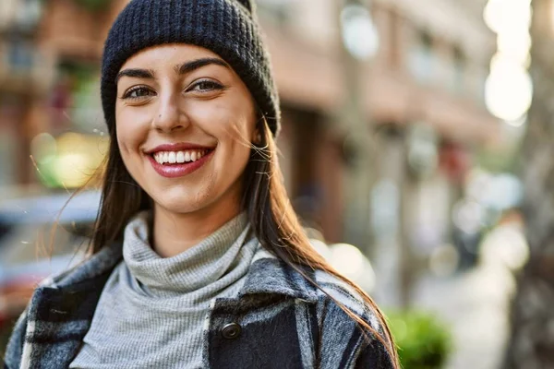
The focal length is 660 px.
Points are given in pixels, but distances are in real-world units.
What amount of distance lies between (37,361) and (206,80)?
95cm

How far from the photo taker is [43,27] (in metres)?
10.8

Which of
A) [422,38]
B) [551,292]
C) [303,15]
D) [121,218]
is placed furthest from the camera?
[422,38]

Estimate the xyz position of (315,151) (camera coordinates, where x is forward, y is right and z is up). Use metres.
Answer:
(15.49, 0.91, 0.77)

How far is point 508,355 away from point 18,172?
10.2 m

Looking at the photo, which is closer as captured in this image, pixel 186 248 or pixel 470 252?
pixel 186 248

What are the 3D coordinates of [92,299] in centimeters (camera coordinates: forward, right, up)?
(207, -58, -36)

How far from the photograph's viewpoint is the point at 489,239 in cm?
2303

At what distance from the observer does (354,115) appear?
21.0 ft

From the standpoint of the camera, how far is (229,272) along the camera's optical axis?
1.86m

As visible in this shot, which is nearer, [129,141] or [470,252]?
[129,141]

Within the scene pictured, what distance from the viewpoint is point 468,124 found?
23297mm

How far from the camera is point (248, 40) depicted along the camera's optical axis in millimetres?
1906

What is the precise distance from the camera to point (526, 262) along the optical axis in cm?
460

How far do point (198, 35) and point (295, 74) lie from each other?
34.0ft

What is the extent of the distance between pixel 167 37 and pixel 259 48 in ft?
0.98

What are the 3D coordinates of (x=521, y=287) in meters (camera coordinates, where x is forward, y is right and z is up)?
(4.59, 1.71, -0.72)

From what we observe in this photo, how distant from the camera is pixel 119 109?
1890 millimetres

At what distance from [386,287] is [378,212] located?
22.4 feet

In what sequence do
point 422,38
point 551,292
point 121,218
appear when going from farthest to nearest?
point 422,38 → point 551,292 → point 121,218

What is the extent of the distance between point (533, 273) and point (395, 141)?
1460 cm

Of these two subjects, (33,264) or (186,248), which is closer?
(186,248)

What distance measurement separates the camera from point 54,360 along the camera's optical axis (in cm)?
188
